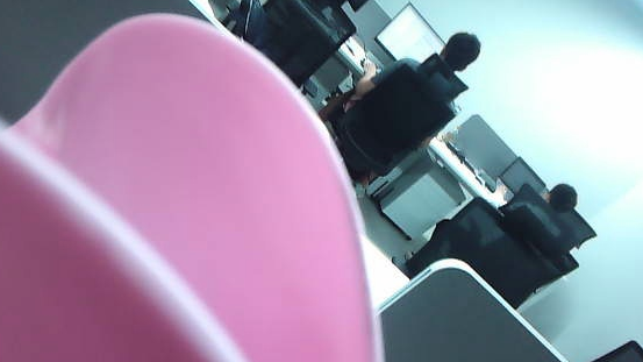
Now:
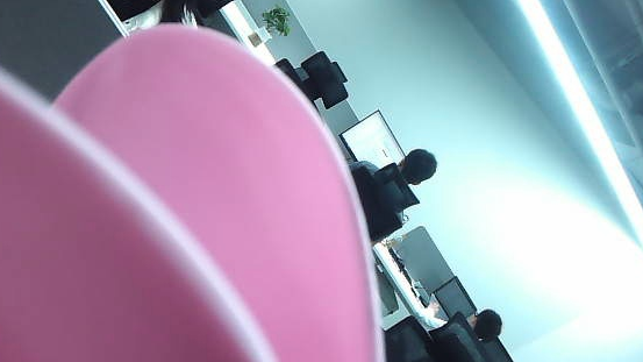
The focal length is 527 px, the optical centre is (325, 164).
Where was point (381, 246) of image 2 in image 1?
[437, 141]
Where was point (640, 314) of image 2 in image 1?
out of view
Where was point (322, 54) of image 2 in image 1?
out of view
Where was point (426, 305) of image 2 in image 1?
[493, 190]
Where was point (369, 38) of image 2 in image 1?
out of view
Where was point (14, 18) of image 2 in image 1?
out of view
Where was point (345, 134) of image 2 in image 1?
[380, 36]
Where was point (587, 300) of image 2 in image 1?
out of view
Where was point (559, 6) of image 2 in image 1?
out of view
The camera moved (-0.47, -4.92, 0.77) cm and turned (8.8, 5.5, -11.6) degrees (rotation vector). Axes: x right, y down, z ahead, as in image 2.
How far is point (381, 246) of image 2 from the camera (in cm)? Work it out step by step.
In image 1: (437, 141)
Lens distortion: small
With the camera's turn undone = (437, 141) rotated by (-8.8, -5.5, 11.6) degrees = (380, 239)
Disparity in y = 239 - 246 = -7 px, too small to triangulate
Depth by eye ≈ 416.5 cm
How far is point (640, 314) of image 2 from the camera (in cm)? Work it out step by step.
In image 1: out of view, so can't triangulate
Depth by eye ≈ 447.4 cm
